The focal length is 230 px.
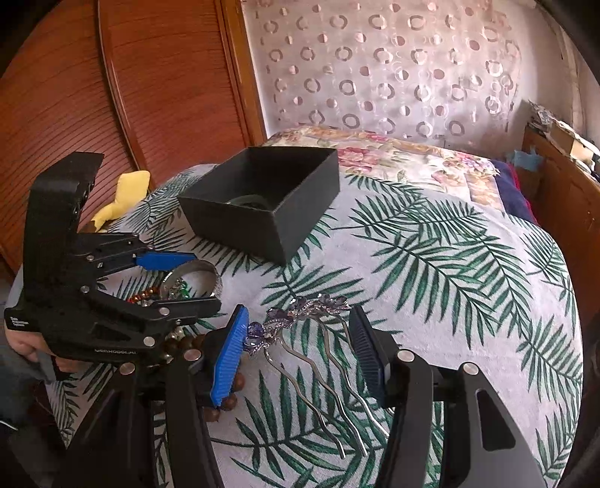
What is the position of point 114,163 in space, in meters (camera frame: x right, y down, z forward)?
(-0.739, -0.358, 0.652)

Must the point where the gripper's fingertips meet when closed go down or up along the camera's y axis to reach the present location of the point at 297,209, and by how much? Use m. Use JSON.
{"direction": "up", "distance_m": 0.072}

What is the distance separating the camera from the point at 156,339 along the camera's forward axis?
11.2 centimetres

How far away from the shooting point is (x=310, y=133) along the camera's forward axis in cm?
128.1

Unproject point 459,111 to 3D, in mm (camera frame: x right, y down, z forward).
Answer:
(1294, -1139, 1246)

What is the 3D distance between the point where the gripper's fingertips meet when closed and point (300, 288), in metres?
0.051

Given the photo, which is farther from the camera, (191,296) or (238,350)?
(191,296)

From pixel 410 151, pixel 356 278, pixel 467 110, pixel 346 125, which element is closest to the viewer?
pixel 356 278

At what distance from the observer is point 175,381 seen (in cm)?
6.1

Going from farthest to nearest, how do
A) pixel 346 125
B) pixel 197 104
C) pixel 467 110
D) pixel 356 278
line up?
pixel 346 125 > pixel 467 110 > pixel 197 104 > pixel 356 278

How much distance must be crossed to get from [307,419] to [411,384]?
79 mm

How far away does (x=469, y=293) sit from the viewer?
14.6 cm

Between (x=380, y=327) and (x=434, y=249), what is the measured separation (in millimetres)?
96

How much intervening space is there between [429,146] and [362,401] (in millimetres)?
1350

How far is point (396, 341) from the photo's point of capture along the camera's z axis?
0.443 ft

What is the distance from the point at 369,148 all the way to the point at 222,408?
1.260m

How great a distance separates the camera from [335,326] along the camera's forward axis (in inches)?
5.98

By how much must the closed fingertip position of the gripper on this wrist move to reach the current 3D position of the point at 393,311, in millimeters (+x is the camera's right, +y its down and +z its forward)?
(66, 5, 22)

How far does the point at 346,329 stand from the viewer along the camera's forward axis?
0.484 feet

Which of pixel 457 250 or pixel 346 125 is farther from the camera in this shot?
pixel 346 125

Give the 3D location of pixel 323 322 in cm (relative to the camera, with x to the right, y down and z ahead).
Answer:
(1.7, 4.8, 15.5)

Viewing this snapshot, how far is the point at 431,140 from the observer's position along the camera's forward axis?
1.567 meters

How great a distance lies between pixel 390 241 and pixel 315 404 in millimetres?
151

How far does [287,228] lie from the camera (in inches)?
7.11

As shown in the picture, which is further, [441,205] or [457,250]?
[441,205]

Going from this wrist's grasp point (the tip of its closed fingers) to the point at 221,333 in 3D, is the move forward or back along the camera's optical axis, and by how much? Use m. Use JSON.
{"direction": "back", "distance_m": 0.037}

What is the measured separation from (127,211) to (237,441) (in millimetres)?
440
